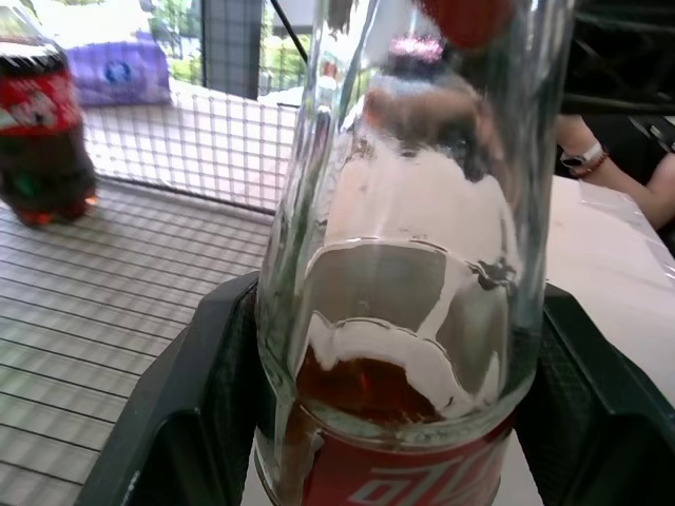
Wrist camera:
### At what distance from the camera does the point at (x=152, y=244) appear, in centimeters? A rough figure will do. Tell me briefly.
The point at (x=152, y=244) is at a depth of 29 centimeters.

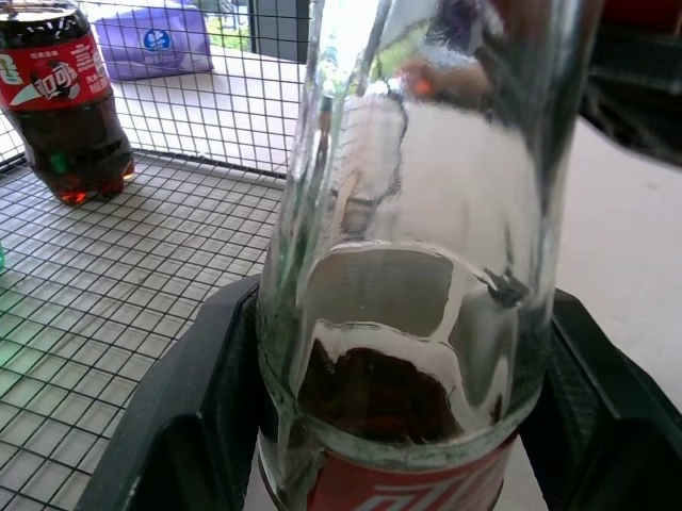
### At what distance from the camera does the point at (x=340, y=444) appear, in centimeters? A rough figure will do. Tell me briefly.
The point at (x=340, y=444) is at a depth of 6 centimeters.

